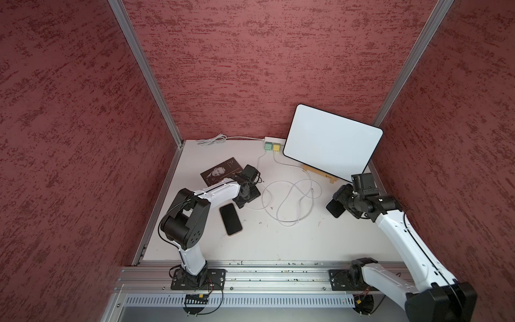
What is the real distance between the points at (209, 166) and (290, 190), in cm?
47.4
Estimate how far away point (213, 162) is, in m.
1.116
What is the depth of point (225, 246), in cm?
83.4
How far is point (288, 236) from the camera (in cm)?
86.3
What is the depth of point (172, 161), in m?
1.198
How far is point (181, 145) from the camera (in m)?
1.245
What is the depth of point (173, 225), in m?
0.487
